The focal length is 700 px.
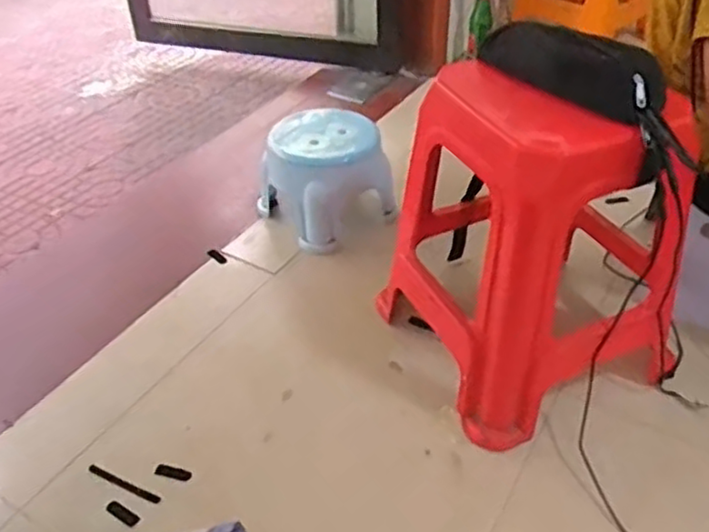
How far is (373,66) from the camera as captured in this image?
2.00 m

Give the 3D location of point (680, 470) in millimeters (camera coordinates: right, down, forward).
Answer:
(474, 298, 1014)

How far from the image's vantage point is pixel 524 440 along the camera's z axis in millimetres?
1055

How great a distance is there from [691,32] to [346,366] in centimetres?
74.4

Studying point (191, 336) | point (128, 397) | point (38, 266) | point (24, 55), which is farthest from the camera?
point (24, 55)

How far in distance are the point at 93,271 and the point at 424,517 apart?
75.6 cm

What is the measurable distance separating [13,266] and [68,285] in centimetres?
16.2

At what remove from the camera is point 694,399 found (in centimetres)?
111.6

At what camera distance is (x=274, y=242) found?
1.43 metres

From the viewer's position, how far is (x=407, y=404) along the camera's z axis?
1122 millimetres

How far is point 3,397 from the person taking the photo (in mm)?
1164

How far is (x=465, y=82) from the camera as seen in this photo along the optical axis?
0.97m

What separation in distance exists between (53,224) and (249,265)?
1.402 feet

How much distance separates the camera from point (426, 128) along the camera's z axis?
1040 millimetres

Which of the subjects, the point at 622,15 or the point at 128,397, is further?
the point at 622,15

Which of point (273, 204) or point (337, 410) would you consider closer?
point (337, 410)

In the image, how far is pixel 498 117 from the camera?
91.1 centimetres

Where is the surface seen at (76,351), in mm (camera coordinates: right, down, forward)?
(-479, 147, 1251)

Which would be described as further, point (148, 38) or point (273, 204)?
point (148, 38)

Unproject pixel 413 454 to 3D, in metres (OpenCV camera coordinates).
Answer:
(0.088, 0.280, 1.058)

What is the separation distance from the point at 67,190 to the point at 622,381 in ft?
3.96

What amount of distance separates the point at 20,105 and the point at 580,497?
1.64 m

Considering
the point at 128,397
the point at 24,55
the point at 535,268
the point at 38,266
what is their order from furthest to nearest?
the point at 24,55 > the point at 38,266 > the point at 128,397 > the point at 535,268
